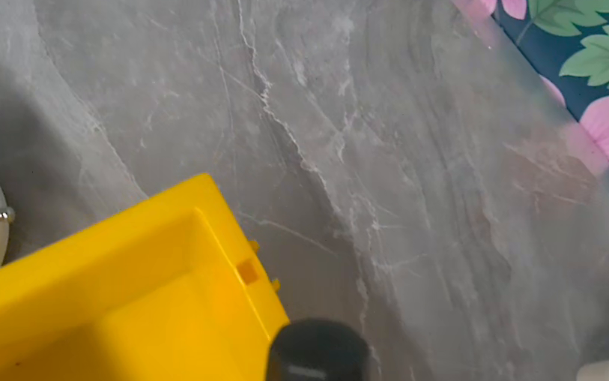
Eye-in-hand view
The actual distance between point (504, 252) and point (260, 96) is close to 15.7 cm.
Point (497, 221) lies at roughly 29.1 cm from the camera.
The actual distance between point (37, 127) and point (284, 184) is close to 12.0 cm.
The actual distance between point (432, 355) and point (497, 221) is close to 8.6 cm.
